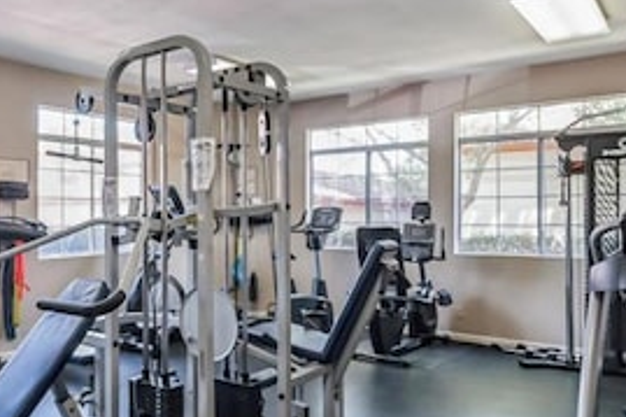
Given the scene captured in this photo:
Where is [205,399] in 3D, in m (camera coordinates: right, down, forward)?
(-0.48, 0.82, 2.56)

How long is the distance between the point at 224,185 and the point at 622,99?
418 centimetres

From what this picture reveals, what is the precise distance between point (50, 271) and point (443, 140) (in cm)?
421

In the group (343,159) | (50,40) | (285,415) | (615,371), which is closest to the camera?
(285,415)

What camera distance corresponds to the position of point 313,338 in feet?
11.8

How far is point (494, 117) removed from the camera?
21.4 ft

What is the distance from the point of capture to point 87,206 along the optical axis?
6081 millimetres

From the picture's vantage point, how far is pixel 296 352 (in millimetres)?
3391

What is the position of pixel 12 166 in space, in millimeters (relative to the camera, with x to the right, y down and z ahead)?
(-2704, -376, 5120)

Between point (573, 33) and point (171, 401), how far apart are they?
411cm

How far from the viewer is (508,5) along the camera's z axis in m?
4.36

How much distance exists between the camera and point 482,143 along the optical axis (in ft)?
21.5

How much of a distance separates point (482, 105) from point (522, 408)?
3.17 metres

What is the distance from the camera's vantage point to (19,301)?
516 centimetres

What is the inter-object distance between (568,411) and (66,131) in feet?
15.9

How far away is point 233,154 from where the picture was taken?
11.0 feet

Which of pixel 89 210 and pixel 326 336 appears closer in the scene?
pixel 326 336

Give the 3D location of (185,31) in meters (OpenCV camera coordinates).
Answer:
(-0.99, -1.32, 4.53)

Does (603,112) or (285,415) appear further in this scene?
(603,112)

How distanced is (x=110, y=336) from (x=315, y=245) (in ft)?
9.96

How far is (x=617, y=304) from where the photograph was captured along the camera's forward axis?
212 inches

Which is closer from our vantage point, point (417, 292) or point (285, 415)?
point (285, 415)

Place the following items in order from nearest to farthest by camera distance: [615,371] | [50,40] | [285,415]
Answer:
[285,415] → [50,40] → [615,371]
